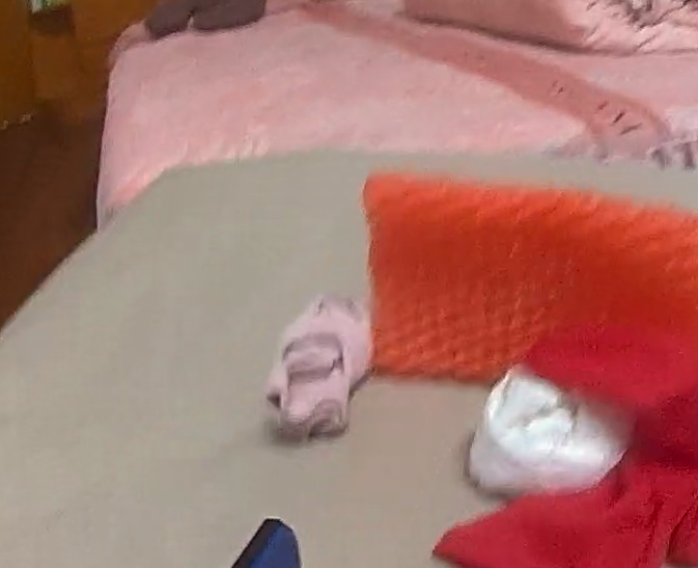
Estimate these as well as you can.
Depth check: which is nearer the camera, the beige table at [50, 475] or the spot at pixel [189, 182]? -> The beige table at [50, 475].
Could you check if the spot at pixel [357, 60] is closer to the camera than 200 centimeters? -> Yes.
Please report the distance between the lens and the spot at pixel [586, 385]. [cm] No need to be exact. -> 19 centimeters.
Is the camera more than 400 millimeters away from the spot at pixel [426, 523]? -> No.
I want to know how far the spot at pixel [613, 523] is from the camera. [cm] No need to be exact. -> 18 centimeters.
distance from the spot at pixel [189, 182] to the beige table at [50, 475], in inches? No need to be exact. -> 12 inches.
